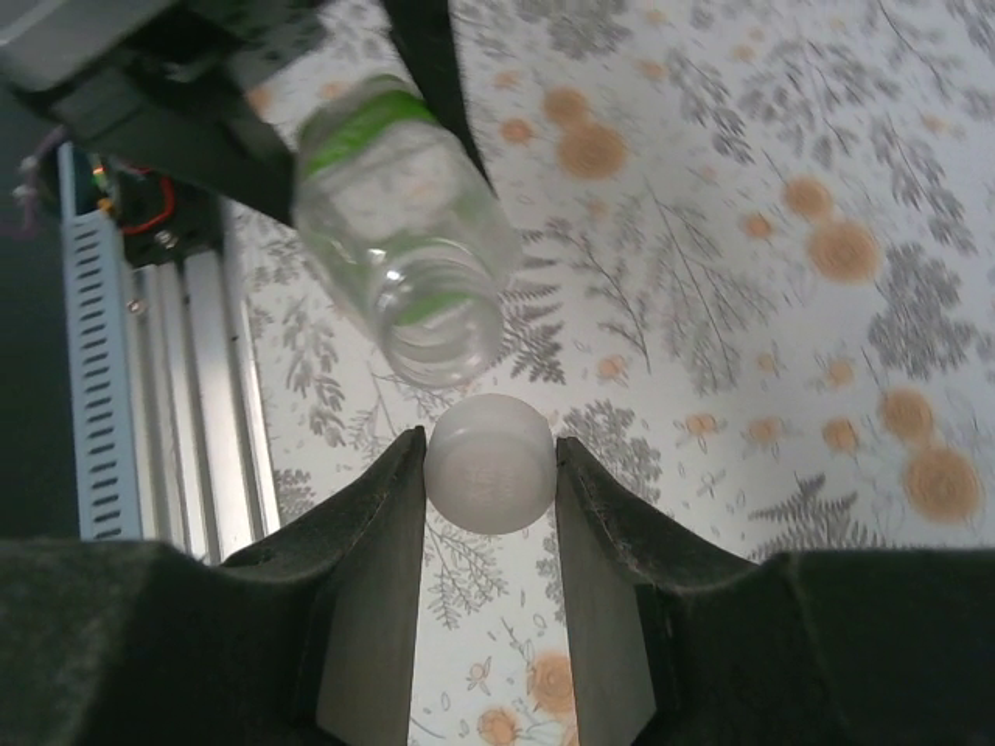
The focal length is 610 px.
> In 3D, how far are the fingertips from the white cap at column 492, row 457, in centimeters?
1.1
